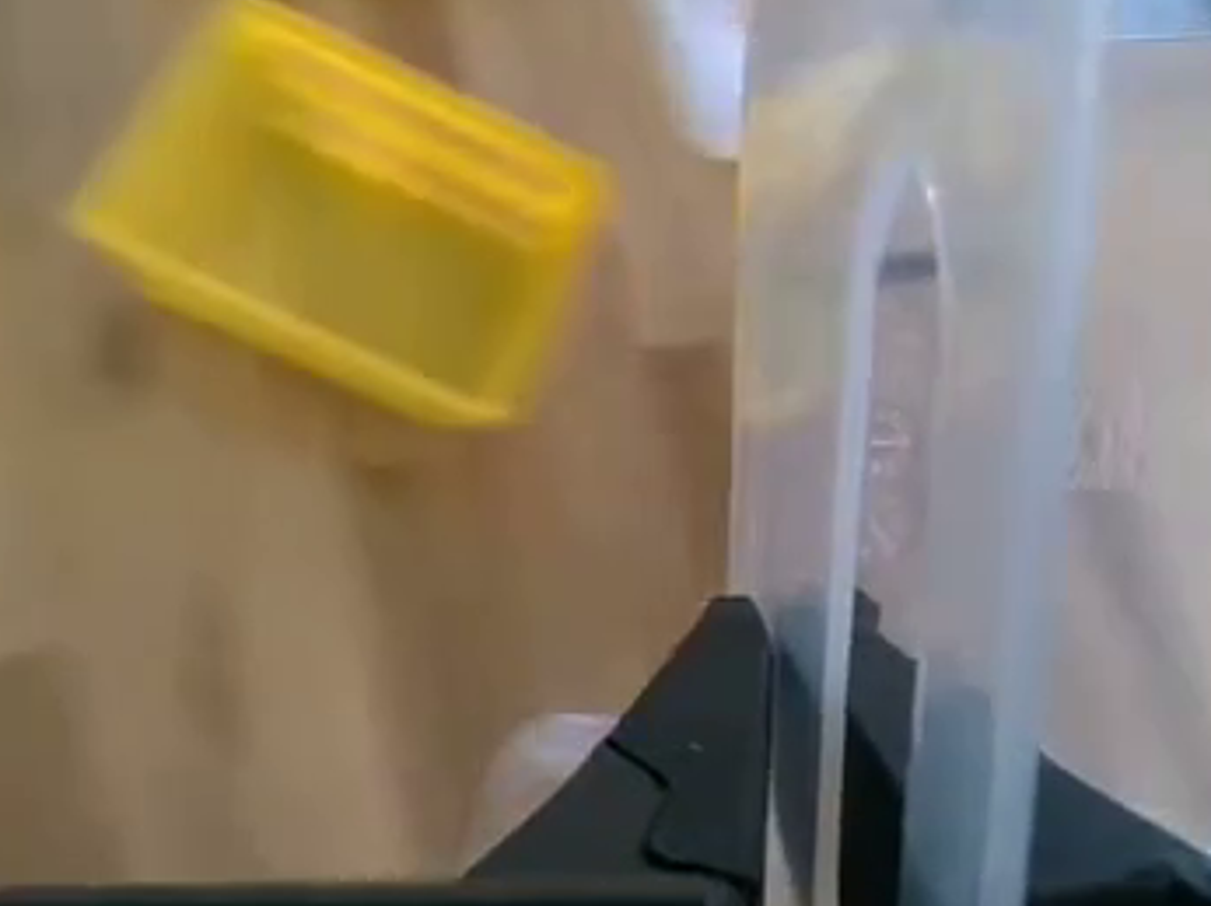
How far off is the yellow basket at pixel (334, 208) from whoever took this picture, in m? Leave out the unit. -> 0.451
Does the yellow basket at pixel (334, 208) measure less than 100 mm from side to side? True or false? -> False
